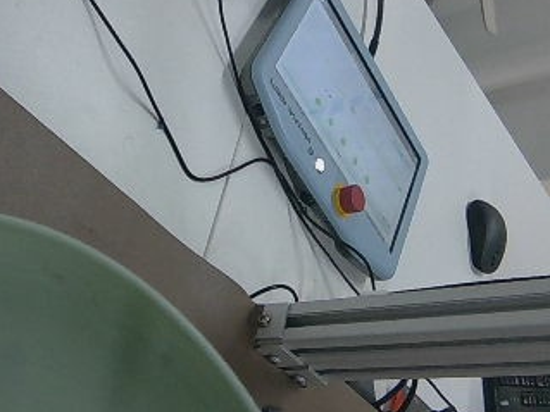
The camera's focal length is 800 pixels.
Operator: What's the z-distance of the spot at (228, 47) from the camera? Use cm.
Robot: 77.3 cm
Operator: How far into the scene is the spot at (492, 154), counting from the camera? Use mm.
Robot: 1344 mm
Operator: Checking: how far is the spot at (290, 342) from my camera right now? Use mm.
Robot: 532 mm
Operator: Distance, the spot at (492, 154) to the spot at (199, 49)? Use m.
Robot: 0.748 m
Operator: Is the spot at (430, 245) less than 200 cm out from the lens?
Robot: Yes
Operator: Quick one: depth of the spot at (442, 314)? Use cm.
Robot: 48.0 cm
